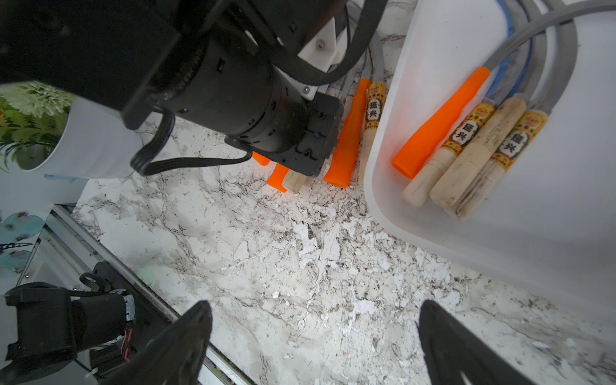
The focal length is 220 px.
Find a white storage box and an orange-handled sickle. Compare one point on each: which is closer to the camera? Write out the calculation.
White storage box: at (537, 237), depth: about 21.4 cm
Orange-handled sickle: at (431, 134), depth: about 25.6 cm
Compare the depths: 21.4 < 25.6
Answer: white storage box
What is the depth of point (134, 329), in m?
0.325
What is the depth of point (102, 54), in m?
0.067
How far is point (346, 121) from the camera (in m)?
0.285
